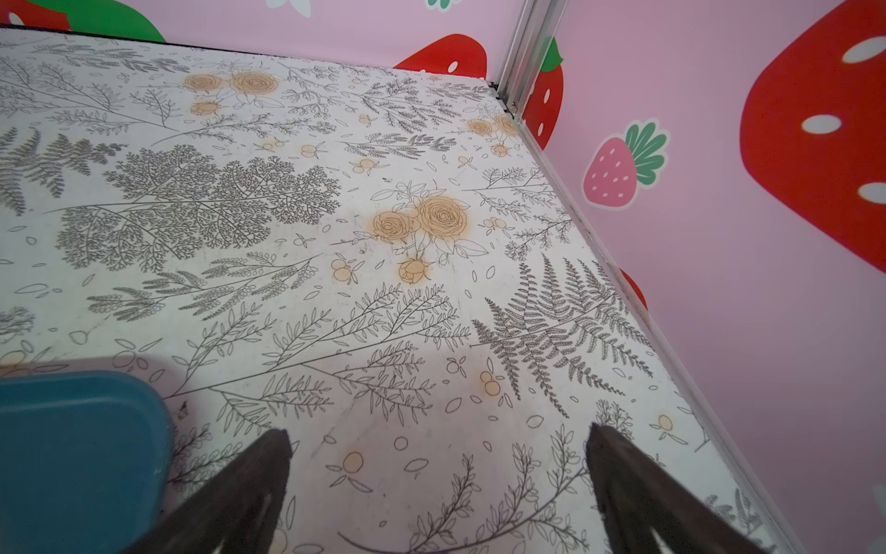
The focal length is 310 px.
approach-axis distance from fingertips to the dark blue tray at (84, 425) ... 22 mm
the dark blue tray offset left or right of the fingertips ... left by 144 mm
